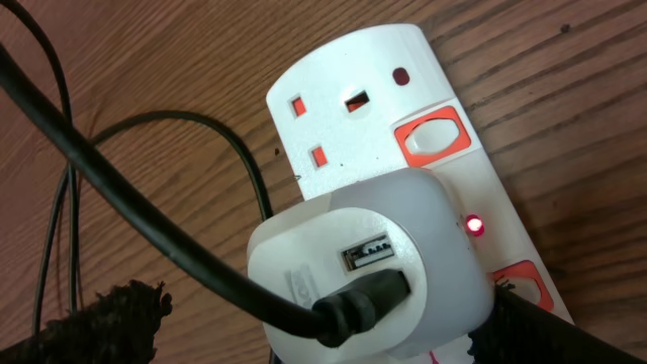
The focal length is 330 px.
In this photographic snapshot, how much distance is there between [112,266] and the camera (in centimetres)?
22.8

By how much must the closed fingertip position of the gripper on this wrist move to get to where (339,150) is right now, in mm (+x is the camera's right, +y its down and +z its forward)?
(7, -46, 27)

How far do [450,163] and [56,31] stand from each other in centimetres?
31.8

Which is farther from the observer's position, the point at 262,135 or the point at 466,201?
the point at 262,135

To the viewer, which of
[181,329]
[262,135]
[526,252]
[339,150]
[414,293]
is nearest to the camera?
[414,293]

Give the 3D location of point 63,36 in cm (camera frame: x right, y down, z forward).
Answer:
(-20.3, -11.3, 25.6)

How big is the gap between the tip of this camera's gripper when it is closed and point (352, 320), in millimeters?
36

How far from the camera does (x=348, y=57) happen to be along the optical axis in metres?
0.121

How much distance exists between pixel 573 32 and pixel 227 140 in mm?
153

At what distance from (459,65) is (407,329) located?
100mm

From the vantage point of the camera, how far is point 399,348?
0.080m

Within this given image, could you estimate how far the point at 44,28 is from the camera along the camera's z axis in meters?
0.268

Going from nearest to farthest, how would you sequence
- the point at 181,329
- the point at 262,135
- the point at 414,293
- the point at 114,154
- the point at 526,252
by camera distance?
the point at 414,293 < the point at 526,252 < the point at 262,135 < the point at 181,329 < the point at 114,154

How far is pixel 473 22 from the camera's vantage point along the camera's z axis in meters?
0.125

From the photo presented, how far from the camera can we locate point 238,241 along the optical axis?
0.582ft

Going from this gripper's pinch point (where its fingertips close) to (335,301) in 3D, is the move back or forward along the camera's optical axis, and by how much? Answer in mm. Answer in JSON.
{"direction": "back", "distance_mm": 34}

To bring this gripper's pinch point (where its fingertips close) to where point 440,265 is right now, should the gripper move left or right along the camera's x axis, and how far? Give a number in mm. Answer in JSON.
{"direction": "right", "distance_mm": 28}

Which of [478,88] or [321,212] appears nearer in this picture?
[321,212]

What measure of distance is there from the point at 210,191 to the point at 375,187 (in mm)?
126

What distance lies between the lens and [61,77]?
0.205 meters

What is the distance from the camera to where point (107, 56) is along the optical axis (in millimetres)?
230

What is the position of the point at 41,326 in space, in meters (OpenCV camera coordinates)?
(-0.232, 0.121, 0.270)

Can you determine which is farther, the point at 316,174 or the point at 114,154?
the point at 114,154

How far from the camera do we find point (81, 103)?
0.245 m

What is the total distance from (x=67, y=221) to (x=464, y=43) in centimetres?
29.5

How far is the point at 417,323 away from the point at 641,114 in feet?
0.326

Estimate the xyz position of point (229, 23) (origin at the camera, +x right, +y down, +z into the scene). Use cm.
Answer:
(-5.0, -8.6, 18.0)
